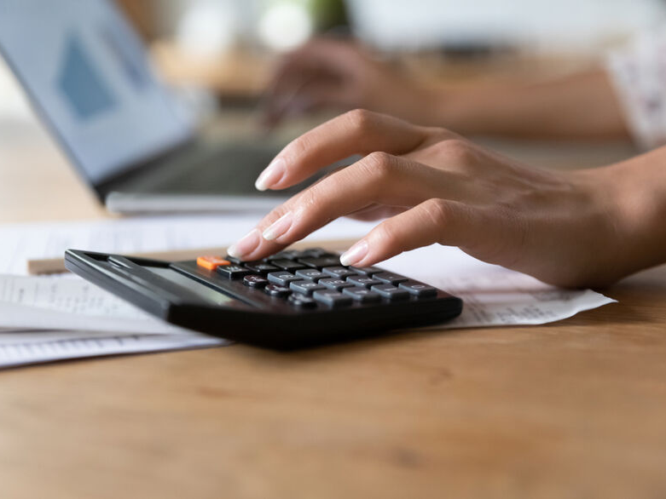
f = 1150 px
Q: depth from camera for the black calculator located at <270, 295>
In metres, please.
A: 0.452 m
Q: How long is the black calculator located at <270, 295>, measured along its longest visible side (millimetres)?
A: 155 mm
